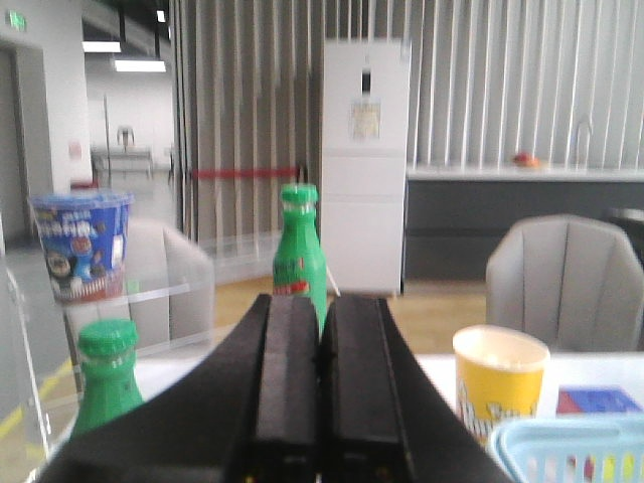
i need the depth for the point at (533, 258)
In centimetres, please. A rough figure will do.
Roughly 177 cm.
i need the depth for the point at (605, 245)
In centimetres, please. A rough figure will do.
Roughly 163 cm.
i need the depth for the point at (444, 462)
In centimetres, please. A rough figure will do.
Roughly 6 cm.
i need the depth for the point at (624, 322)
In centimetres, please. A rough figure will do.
Roughly 156 cm.
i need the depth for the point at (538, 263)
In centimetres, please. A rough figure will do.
Roughly 177 cm.
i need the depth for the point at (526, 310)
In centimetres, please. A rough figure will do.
Roughly 177 cm.
